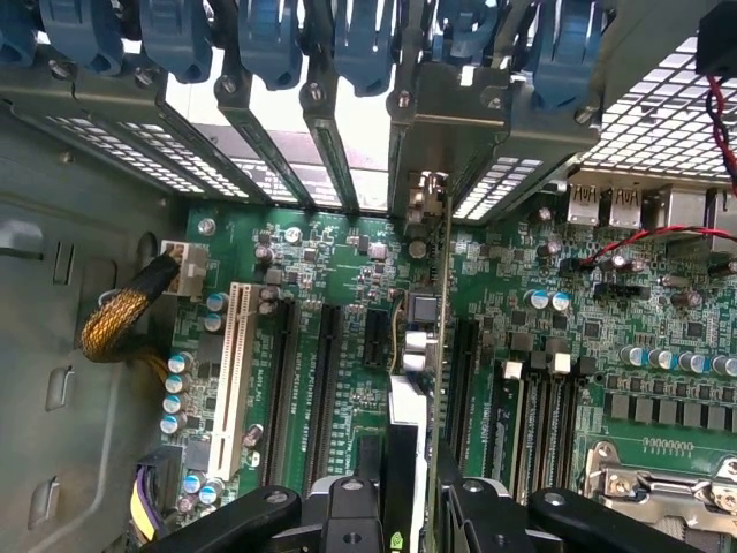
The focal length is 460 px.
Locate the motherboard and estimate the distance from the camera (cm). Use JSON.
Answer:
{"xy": [334, 265], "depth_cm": 21.2}

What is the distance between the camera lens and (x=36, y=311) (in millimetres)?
140

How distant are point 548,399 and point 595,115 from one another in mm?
137

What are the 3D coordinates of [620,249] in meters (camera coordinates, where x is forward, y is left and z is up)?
(0.205, -0.115, 0.015)

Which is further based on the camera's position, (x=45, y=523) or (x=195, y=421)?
(x=195, y=421)

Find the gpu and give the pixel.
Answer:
[408,455]

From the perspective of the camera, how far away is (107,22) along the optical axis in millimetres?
96

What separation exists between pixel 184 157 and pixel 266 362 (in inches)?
3.98

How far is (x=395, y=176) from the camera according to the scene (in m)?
0.148

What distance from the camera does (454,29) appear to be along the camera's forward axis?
0.096 metres

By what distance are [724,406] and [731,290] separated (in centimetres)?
5.2

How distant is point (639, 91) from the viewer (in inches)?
4.56

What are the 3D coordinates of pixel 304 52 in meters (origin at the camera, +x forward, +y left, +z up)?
(0.103, 0.014, 0.052)

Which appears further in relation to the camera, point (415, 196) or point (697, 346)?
point (697, 346)

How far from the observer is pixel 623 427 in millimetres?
202

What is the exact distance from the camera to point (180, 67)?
97mm

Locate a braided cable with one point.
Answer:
(122, 324)

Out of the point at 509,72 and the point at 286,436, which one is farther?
the point at 286,436

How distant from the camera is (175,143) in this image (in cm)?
13.5

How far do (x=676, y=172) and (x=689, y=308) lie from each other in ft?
0.231
